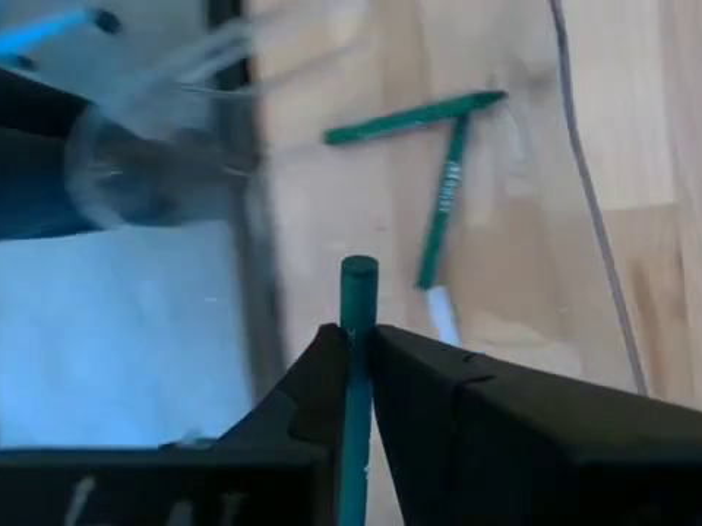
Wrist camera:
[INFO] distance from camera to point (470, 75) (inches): 9.0
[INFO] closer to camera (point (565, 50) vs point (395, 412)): point (395, 412)
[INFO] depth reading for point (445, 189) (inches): 9.2
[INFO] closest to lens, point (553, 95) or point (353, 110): point (553, 95)
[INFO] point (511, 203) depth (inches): 8.9
